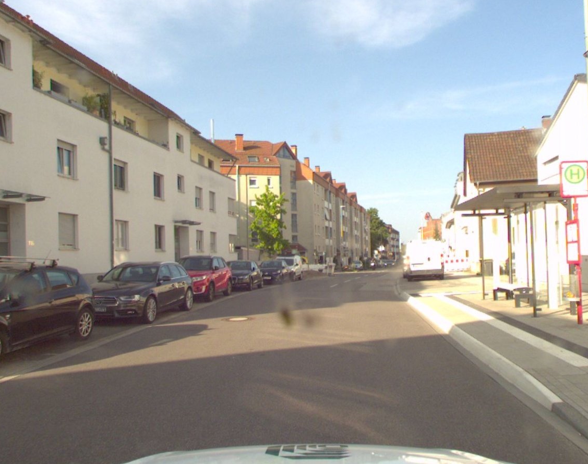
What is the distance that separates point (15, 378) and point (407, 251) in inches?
935

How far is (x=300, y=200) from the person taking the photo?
6697 cm

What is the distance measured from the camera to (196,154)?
3587 cm

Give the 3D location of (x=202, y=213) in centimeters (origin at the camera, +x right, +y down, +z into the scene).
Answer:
(-595, -113, 3288)

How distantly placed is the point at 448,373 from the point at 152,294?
8.13 metres

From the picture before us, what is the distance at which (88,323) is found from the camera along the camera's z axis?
9.75 m

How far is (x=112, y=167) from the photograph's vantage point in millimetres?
22789

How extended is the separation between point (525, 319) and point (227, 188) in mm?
30546

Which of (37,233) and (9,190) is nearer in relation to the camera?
(9,190)

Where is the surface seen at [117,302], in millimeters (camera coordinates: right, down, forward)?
(-4033, 1599, 11534)

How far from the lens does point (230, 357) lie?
7.50 m

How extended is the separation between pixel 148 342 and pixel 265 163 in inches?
2130

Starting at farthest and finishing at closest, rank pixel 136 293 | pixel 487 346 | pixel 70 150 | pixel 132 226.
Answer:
pixel 132 226, pixel 70 150, pixel 136 293, pixel 487 346

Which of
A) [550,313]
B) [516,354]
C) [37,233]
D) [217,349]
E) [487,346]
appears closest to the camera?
[516,354]

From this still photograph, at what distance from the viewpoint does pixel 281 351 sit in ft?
25.9

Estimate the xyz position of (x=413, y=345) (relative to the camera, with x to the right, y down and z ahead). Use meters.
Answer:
(2.00, 1.88, 8.35)

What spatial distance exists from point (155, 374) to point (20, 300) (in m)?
2.77

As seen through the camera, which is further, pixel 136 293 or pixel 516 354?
pixel 136 293

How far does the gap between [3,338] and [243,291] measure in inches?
626

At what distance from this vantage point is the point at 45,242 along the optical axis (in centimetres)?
1833

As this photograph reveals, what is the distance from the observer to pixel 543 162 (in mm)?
21040

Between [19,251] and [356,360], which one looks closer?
[356,360]

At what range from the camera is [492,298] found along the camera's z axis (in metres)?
13.8
